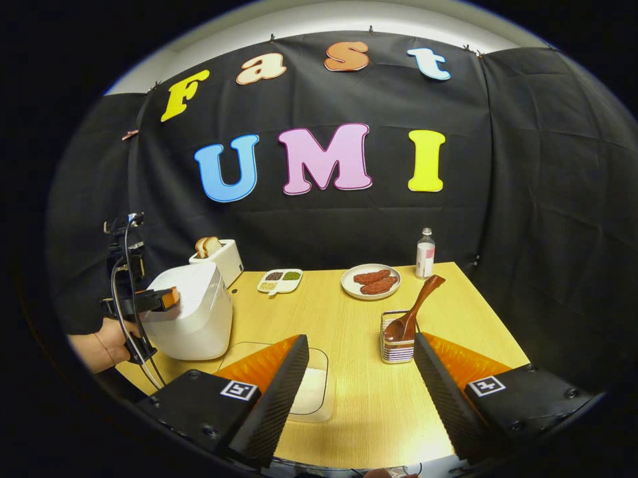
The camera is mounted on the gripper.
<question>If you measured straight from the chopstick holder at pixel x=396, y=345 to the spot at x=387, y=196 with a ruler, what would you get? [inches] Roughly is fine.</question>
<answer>~26 in.</answer>
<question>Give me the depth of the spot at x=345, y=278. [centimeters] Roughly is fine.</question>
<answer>~74 cm.</answer>
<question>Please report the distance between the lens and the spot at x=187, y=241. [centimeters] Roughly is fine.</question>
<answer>~90 cm.</answer>
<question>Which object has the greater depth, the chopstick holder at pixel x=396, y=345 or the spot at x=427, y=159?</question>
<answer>The spot at x=427, y=159.</answer>
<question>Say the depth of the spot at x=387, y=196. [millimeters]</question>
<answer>~830 mm.</answer>
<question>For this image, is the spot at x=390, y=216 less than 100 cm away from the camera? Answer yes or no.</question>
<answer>Yes.</answer>
